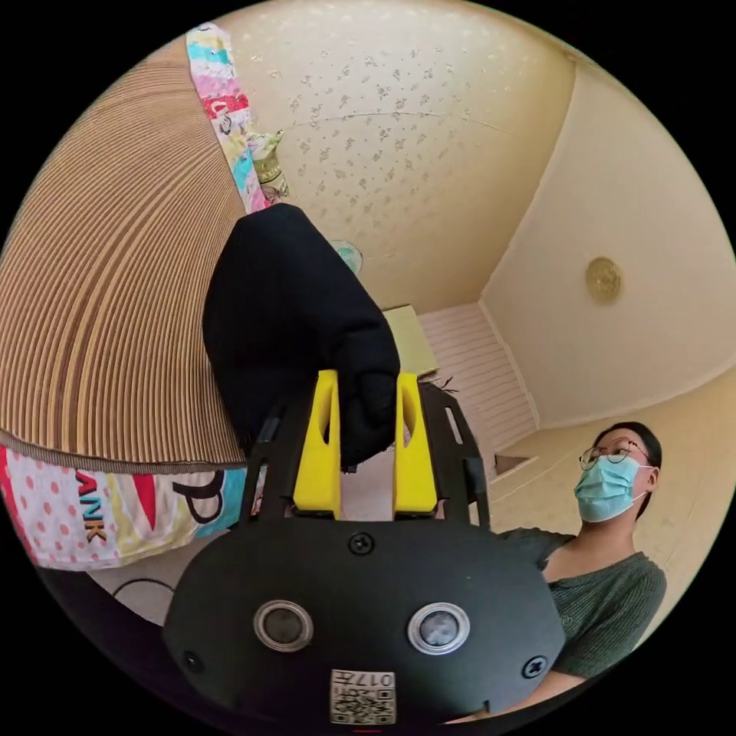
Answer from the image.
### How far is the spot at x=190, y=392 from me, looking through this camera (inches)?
Around 9.2 in.

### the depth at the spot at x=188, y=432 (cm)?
Around 21.0 cm.

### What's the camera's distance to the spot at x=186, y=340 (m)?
Around 0.247 m.

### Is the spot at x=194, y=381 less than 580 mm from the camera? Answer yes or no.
Yes.

